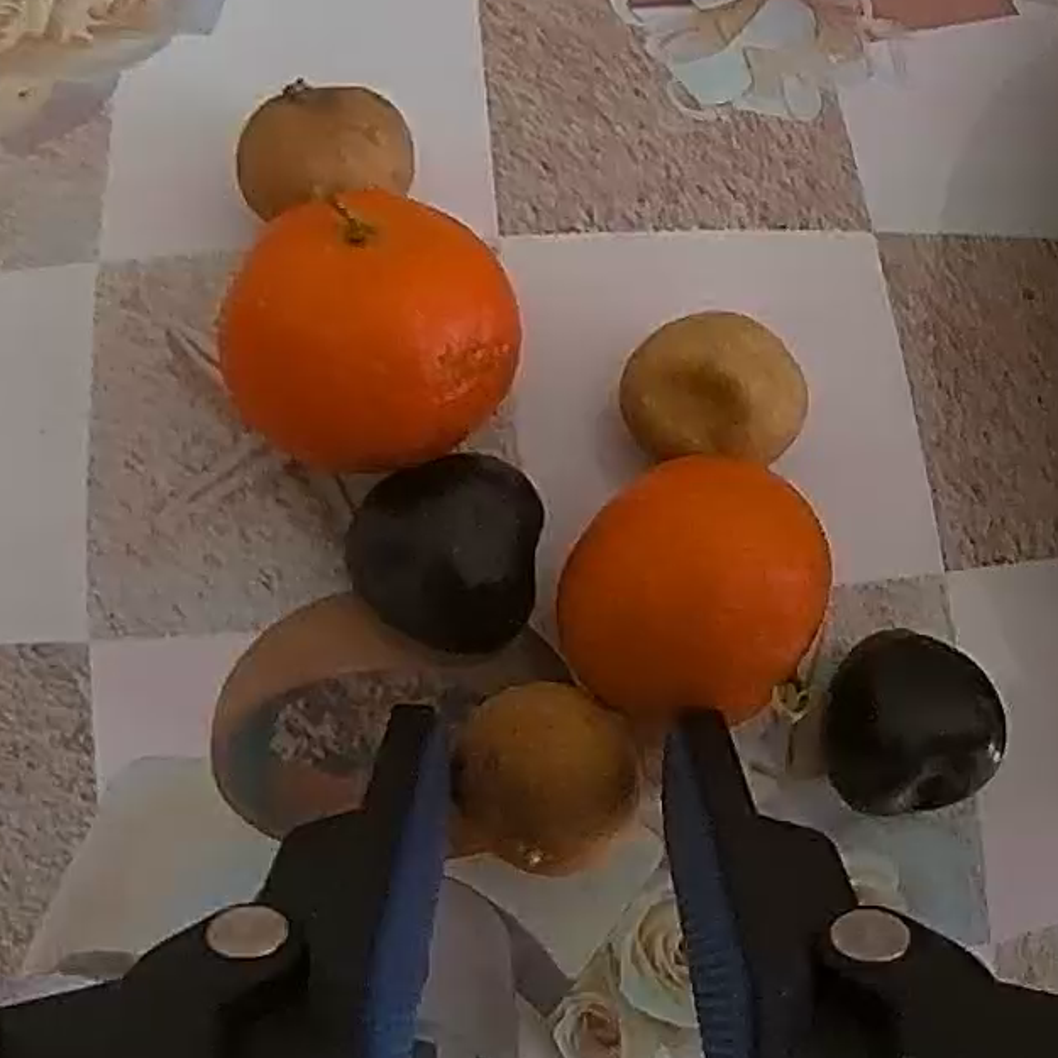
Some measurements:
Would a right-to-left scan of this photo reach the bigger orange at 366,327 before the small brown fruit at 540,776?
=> no
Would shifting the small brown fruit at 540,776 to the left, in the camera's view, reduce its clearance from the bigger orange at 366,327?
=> yes
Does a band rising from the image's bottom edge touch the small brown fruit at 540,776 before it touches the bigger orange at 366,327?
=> yes
